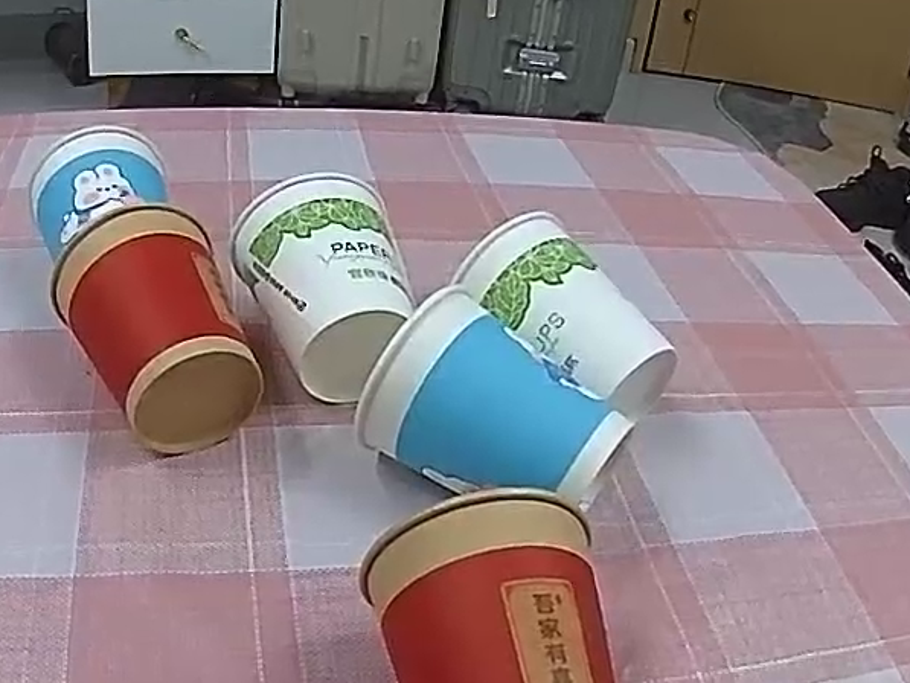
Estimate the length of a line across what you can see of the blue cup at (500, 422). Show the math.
True size ≈ 9.0 cm
Endpoints: (386, 351), (600, 485)
Apparent size = √((600 - 386)² + (485 - 351)²) = 252 px
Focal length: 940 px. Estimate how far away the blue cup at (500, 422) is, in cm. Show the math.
Distance from the camera = focal length × true size / apparent size = 940 × 9.0 / 252 = 33.6 cm
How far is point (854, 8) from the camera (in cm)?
252.3
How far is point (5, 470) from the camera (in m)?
0.36
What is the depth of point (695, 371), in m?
0.46
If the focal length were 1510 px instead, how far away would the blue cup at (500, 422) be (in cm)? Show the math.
Distance from the camera = focal length × true size / apparent size = 1510 × 9.0 / 252 = 53.9 cm
